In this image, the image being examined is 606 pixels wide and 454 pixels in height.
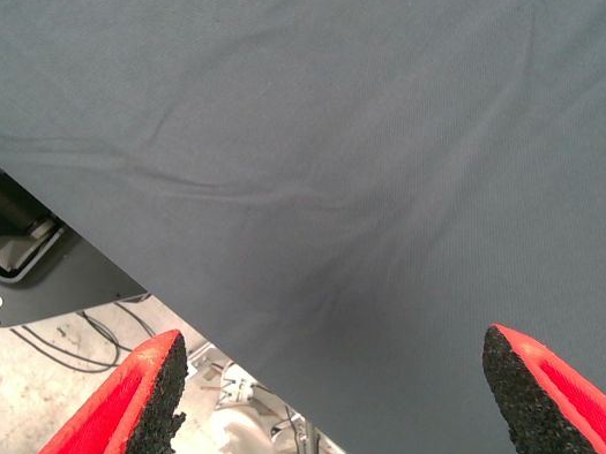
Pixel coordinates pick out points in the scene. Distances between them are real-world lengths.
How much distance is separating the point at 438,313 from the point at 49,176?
0.28 m

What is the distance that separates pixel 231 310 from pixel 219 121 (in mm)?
129

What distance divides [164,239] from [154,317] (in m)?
1.14

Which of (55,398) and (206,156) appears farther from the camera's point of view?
(55,398)

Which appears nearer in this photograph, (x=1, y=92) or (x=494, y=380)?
(x=494, y=380)

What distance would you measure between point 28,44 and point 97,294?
77.7 centimetres

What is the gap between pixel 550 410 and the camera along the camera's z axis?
7.4 centimetres

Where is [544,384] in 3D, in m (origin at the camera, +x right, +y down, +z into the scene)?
(0.042, 0.027, 0.077)

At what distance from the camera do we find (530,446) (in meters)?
0.08

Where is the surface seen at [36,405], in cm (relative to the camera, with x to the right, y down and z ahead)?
(-87.3, 58.4, 141.6)

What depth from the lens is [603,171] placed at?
0.960 feet

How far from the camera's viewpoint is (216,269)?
301 mm

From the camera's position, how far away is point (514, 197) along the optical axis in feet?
0.97

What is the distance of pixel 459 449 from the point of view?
36.0 centimetres

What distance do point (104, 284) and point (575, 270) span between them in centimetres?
86.5

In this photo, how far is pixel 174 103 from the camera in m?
0.27

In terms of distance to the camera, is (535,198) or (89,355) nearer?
(535,198)

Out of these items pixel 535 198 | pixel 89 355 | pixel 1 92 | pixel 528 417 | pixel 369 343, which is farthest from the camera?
pixel 89 355

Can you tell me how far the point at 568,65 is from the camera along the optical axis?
270mm

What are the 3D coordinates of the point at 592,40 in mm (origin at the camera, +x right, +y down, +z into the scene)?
(171, -110, 265)

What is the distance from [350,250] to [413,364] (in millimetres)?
106

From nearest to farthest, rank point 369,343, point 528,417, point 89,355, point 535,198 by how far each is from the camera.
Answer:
point 528,417 < point 535,198 < point 369,343 < point 89,355

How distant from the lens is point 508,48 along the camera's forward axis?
0.27 m
